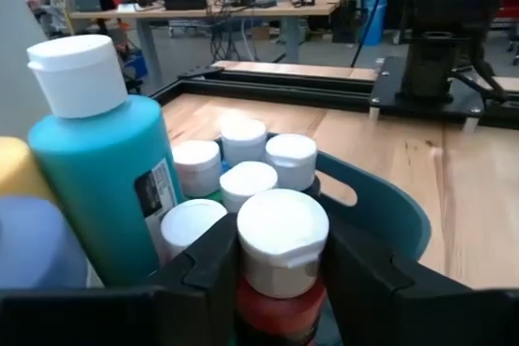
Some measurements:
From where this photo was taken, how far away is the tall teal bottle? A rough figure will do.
100 mm

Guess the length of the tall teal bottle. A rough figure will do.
92 mm

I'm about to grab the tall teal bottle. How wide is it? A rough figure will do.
45 mm

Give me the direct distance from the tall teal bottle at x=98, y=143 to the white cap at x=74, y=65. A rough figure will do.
25 mm

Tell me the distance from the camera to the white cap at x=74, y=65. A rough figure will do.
97 mm

